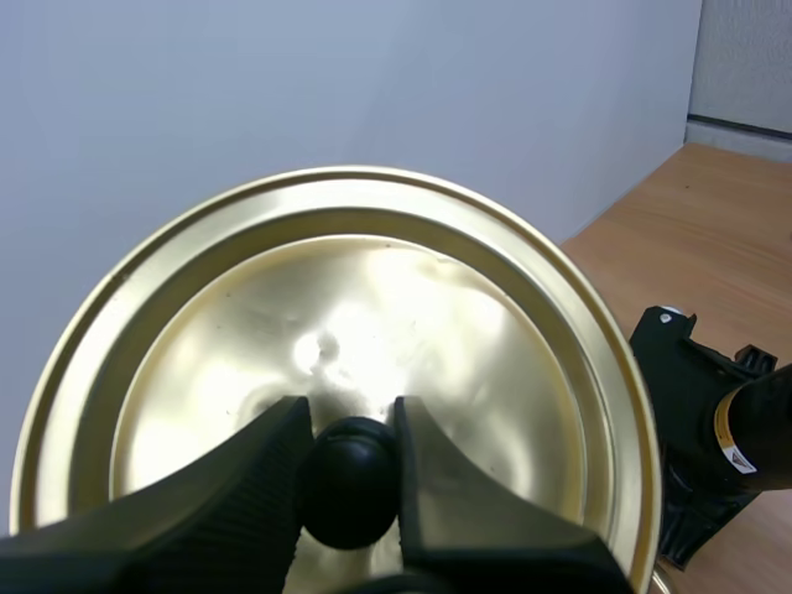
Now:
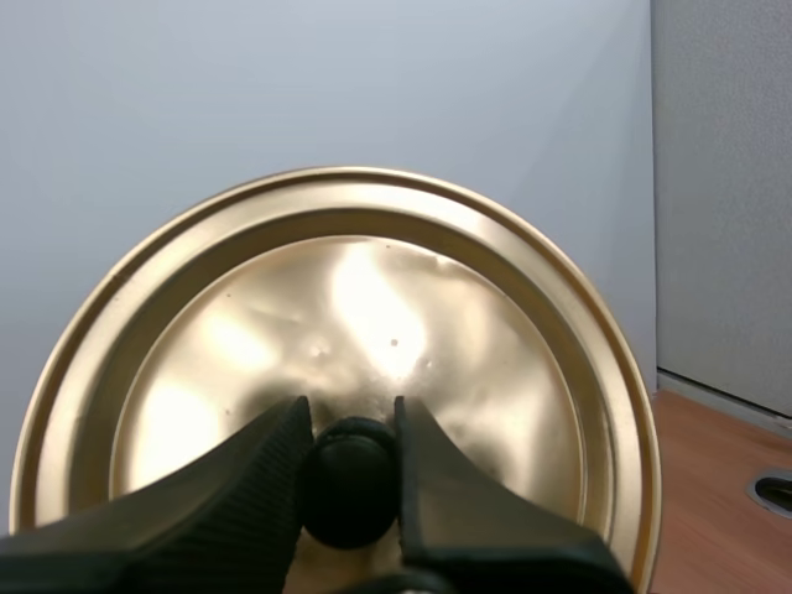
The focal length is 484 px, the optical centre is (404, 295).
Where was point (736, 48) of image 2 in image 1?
out of view
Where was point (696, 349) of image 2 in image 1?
[740, 76]
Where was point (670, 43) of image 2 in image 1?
out of view
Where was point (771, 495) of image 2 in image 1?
out of view
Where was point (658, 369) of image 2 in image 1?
[689, 117]
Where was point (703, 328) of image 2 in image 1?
[757, 42]
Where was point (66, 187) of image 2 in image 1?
out of view
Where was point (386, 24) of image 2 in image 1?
out of view
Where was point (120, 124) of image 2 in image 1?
out of view
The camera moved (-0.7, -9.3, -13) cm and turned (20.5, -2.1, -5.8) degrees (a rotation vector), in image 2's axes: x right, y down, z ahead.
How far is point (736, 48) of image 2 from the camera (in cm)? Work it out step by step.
Same point in image 1: out of view, so can't triangulate
Depth by eye: about 57.4 cm
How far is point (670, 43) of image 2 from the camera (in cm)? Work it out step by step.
Same point in image 1: out of view, so can't triangulate
Depth by eye: about 62.7 cm
